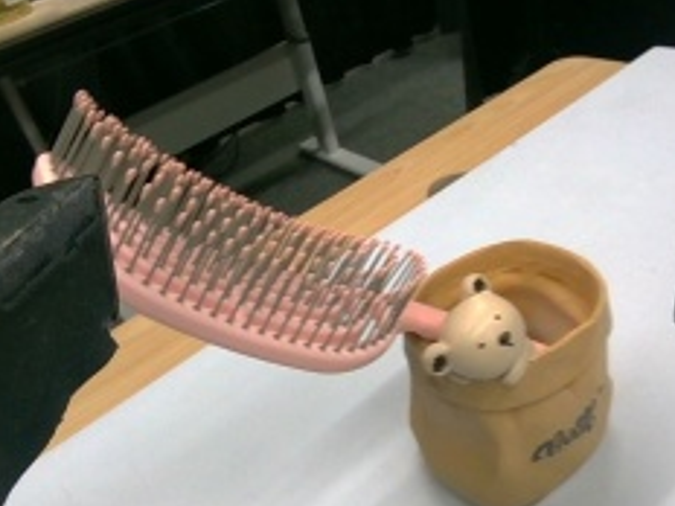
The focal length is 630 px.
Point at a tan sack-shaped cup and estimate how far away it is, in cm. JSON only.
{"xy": [507, 428], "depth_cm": 22.0}
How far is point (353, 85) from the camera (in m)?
2.382
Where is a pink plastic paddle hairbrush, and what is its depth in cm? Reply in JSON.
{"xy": [289, 292], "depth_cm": 17.7}
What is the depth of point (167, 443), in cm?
32.1
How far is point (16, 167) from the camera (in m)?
1.461
